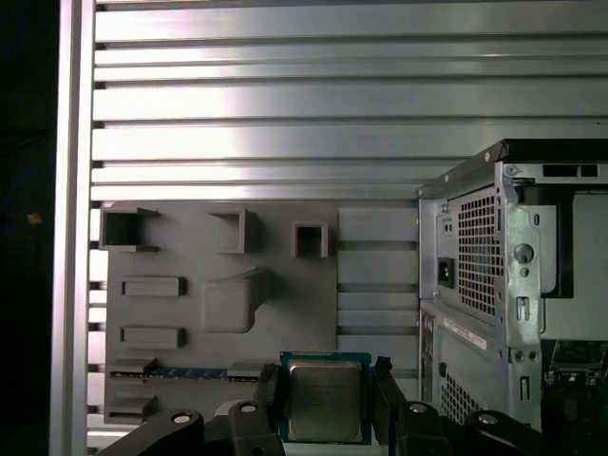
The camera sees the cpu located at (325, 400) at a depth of 14.9 centimetres.
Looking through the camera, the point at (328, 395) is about 14.9 centimetres away.
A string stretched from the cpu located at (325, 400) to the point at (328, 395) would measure 0.2 centimetres.
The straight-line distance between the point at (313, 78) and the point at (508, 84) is 18.6 centimetres.
